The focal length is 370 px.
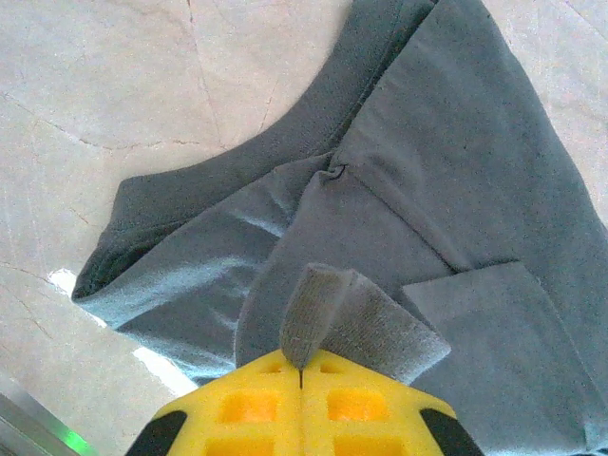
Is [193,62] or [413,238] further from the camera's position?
[413,238]

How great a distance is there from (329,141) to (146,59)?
0.097m

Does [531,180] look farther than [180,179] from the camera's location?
Yes

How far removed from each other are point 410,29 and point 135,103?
149 mm

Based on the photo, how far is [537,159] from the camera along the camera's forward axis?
0.724ft

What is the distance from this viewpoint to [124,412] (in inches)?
7.28

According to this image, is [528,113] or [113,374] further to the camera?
[528,113]

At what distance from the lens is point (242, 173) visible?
18.5 centimetres

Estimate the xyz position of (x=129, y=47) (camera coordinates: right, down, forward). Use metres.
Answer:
(-0.079, -0.086, 0.174)

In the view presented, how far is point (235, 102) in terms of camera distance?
0.609 feet

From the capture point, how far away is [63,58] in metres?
0.168

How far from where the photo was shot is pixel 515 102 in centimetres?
21.3

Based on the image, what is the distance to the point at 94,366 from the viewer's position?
18.0cm

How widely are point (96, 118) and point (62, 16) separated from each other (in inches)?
1.84

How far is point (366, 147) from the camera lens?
191 mm

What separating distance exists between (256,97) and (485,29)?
0.440 ft

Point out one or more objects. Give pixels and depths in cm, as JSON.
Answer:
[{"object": "cloth", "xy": [328, 309], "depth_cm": 8.9}]

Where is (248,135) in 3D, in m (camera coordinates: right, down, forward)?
(-0.025, -0.047, 0.188)
